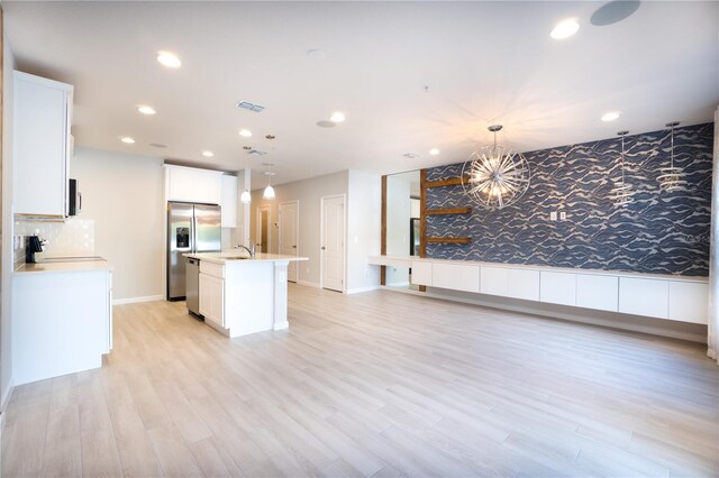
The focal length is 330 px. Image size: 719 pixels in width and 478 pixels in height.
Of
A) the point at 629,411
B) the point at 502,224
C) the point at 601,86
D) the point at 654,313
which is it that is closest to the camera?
the point at 629,411

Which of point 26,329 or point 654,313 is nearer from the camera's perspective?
point 26,329

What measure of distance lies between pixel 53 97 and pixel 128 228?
349cm

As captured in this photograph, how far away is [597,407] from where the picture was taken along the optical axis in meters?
2.49

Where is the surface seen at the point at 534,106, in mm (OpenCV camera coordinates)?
(1886, -1437, 3539)

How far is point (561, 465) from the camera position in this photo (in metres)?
1.87

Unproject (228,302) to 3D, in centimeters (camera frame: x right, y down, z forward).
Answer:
(-161, 78, 404)

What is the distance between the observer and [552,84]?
10.0 ft

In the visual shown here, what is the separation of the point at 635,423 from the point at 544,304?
335cm

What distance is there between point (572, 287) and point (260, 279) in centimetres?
443

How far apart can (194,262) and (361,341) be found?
2805 mm

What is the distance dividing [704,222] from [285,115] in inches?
211

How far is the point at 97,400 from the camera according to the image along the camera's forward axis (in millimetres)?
2529

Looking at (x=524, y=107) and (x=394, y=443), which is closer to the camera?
(x=394, y=443)

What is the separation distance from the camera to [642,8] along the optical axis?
6.78 feet

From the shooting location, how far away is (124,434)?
6.86ft

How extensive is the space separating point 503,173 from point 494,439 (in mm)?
3464

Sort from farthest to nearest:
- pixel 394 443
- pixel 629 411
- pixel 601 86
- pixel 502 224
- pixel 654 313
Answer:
pixel 502 224 → pixel 654 313 → pixel 601 86 → pixel 629 411 → pixel 394 443

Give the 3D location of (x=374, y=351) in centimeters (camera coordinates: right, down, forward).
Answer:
(17, 125, 362)

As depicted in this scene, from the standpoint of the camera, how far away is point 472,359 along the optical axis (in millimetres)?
3432

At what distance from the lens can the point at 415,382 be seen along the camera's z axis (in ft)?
9.49

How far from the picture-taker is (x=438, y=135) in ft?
15.1
